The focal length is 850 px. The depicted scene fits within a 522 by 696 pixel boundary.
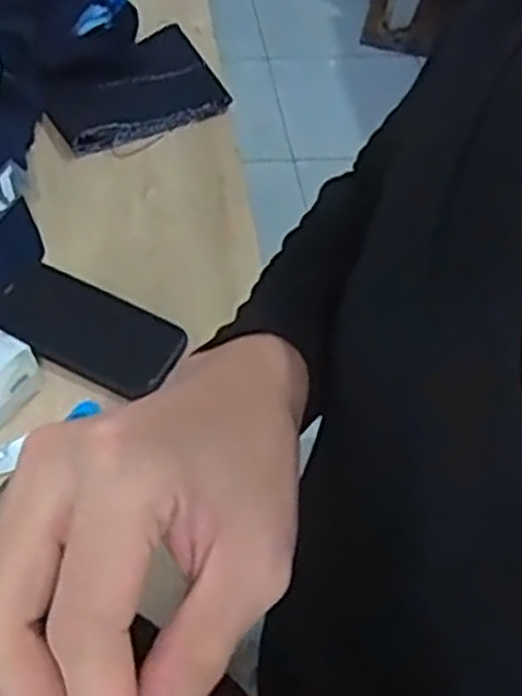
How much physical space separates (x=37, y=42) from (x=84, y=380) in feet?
1.22

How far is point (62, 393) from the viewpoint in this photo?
63.1cm

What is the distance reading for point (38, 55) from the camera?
81.4cm

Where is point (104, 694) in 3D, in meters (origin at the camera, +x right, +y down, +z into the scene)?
(-0.042, 0.093, 0.224)

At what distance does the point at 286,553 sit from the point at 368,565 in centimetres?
8.0

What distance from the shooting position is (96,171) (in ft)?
2.63

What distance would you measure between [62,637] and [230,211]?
588 millimetres

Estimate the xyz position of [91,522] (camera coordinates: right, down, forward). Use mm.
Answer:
(-47, 48, 231)

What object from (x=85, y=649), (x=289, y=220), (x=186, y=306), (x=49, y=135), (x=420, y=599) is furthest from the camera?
(x=289, y=220)

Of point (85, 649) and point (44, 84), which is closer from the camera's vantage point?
point (85, 649)

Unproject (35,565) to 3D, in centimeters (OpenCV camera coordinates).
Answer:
(-6.5, 6.2, 23.8)

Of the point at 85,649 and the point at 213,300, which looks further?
the point at 213,300

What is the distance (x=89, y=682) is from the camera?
0.22m

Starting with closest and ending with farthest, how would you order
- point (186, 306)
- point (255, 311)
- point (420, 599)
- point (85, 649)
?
point (85, 649) → point (420, 599) → point (255, 311) → point (186, 306)

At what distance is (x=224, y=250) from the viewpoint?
74.8 centimetres

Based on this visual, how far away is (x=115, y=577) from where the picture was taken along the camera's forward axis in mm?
228

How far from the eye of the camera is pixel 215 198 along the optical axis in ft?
2.58

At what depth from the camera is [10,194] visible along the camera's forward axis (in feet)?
2.28

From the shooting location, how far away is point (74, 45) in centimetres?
83.3

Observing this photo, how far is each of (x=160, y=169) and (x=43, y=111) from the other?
130 mm

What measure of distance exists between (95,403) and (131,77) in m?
0.39

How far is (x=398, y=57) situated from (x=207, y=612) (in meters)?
2.37
